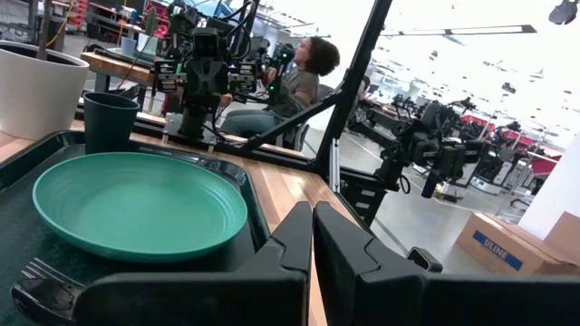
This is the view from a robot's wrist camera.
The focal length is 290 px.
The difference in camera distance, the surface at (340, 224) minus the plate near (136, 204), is -12 inches.
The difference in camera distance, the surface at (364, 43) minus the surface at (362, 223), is 4 inches.
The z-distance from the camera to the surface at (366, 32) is 28 inches.
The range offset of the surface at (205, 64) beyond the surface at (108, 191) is 7 inches.
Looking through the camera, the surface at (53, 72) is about 18 inches away.
